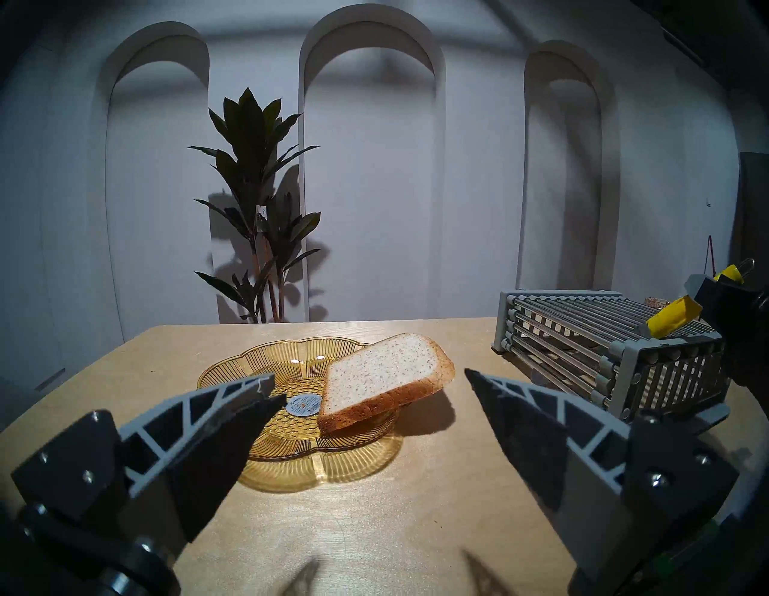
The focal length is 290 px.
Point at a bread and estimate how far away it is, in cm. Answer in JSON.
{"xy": [407, 367], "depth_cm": 28.3}
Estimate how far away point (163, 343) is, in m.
0.447
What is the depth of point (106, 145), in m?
1.453
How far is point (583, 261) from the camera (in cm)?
199.2
